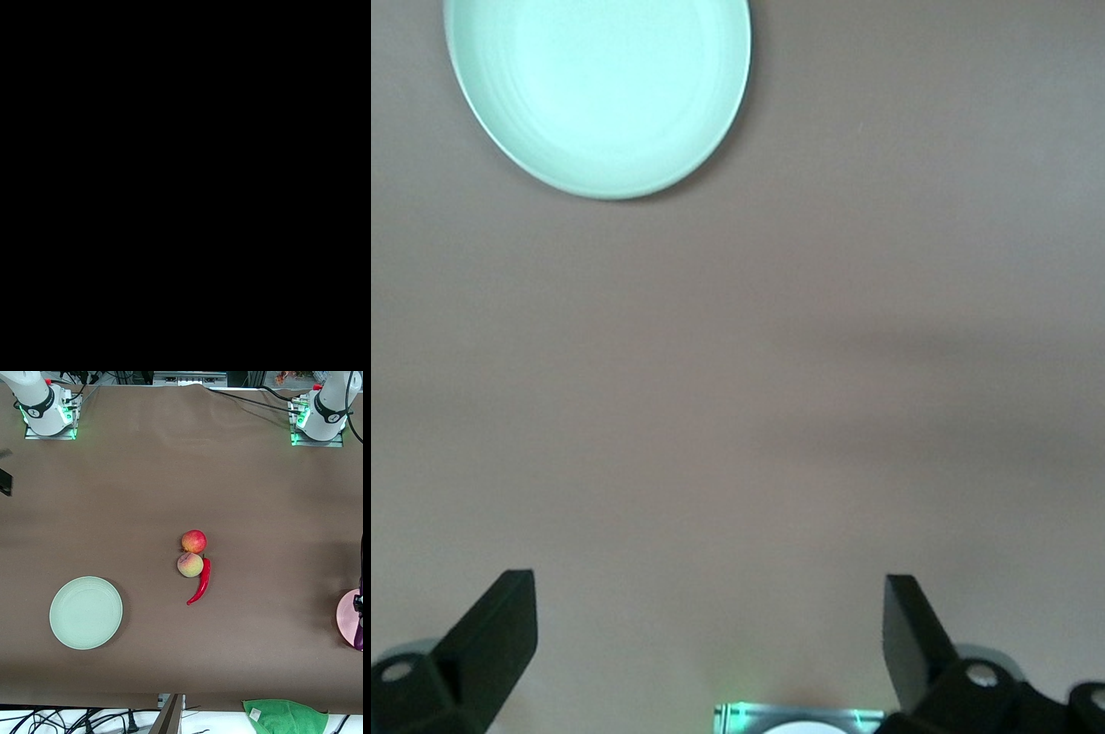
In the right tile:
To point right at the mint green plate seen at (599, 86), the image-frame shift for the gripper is up.
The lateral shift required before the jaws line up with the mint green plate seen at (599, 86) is 11 centimeters to the left.
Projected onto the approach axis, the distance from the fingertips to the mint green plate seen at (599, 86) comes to 34 centimeters.
